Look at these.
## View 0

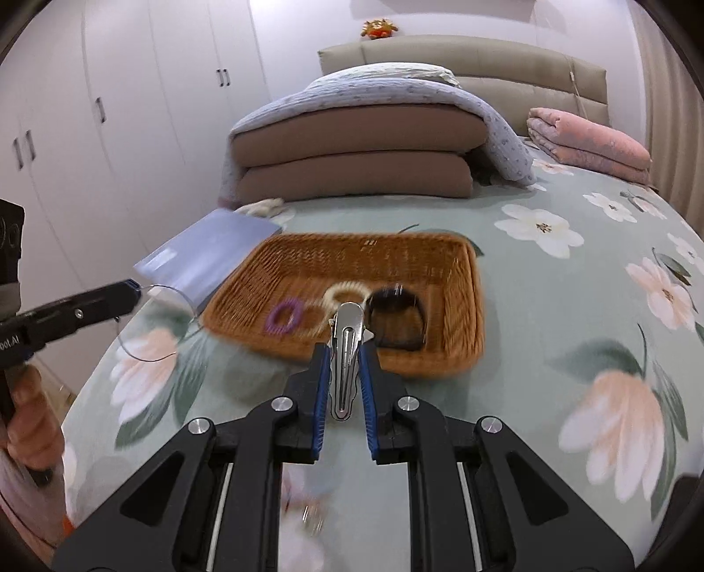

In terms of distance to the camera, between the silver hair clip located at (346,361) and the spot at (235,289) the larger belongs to the spot at (235,289).
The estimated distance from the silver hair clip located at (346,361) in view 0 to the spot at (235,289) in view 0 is 24.6 cm.
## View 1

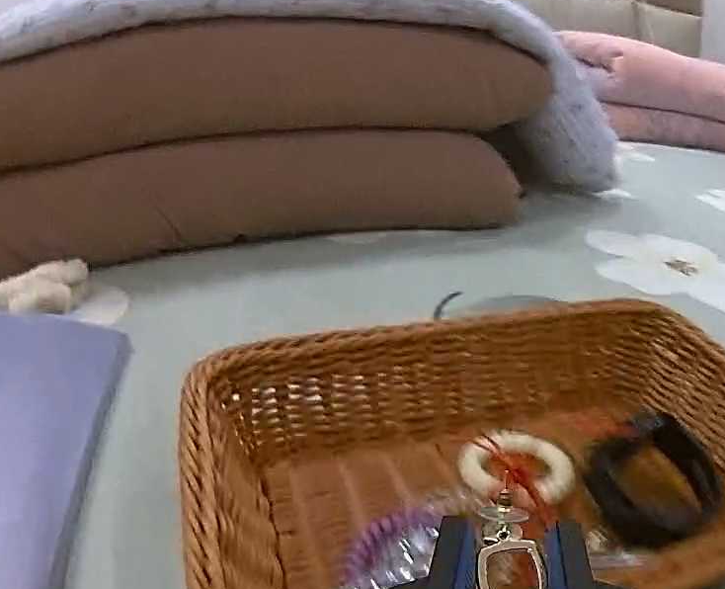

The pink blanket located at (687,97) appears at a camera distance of 119.1 cm.
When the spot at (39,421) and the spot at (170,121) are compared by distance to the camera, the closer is the spot at (39,421).
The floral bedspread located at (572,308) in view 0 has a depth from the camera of 26.3 cm.
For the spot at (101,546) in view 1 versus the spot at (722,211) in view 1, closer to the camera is the spot at (101,546) in view 1.
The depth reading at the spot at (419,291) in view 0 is 32.9 cm.
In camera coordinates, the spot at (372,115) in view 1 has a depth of 59.9 cm.
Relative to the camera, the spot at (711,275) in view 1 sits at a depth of 56.7 cm.
